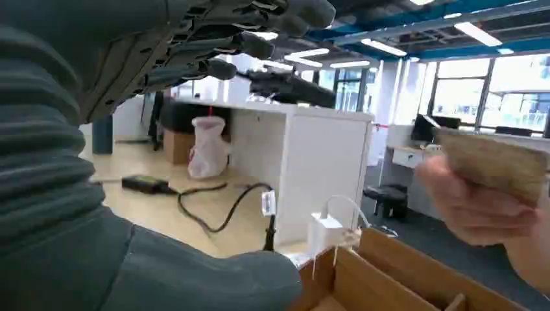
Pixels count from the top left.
Query: Where along the depth axis is the spot at pixel column 337, row 194, counting from the camera (centimetres)?
Result: That's 55.6 centimetres.
Query: Where along the depth axis is the spot at pixel column 268, row 116, counting from the camera (centimetres)?
Result: That's 85.4 centimetres.
Query: Where along the depth axis is the spot at pixel column 181, row 102, counting from the camera (centimetres)?
Result: That's 99.7 centimetres.
Query: Where along the depth axis is the spot at pixel column 181, row 102, counting from the camera (centimetres)?
Result: That's 99.7 centimetres.
Query: How far from the spot at pixel column 181, row 102 is the spot at pixel column 268, row 116 (centimetres)?
Result: About 35.8 centimetres.
